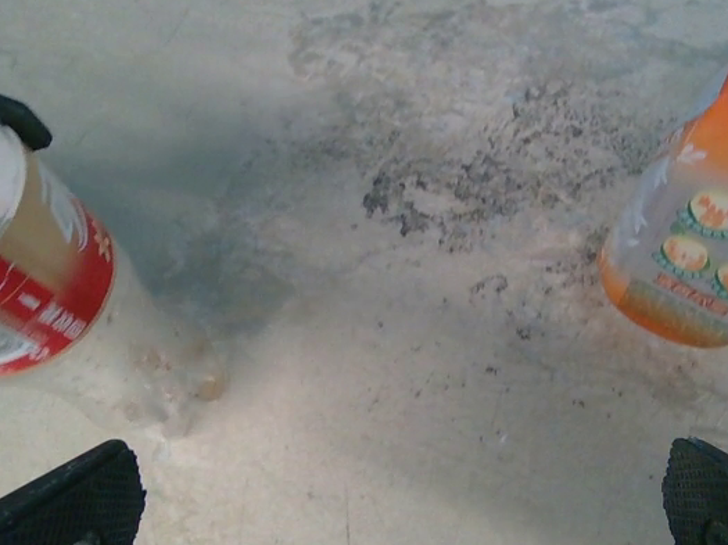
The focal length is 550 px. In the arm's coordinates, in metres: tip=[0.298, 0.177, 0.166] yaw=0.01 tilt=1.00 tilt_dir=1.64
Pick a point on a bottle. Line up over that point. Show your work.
Bottle: at (724, 232)
Going straight down, the gripper lands at: (434, 540)
Error right in the picture ~ 0.106 m
Error up in the picture ~ 0.089 m
Picture right, in the arm's axes = (cos(yaw), sin(yaw)) = (cos(0.01), sin(0.01)) = (1.000, 0.010)
Picture up, in the arm's axes = (-sin(yaw), cos(yaw)) = (-0.010, 1.000)
Move = error right * picture right + error up * picture up = 0.106 * (1.000, 0.010) + 0.089 * (-0.010, 1.000) = (0.105, 0.090) m
Goal = tip + move = (0.298, 0.177) + (0.105, 0.090) = (0.403, 0.267) m
Distance to move = sqrt(0.105**2 + 0.090**2) = 0.138 m
Lined up to begin with (within 0.02 m)? 0.138 >= 0.02, so no
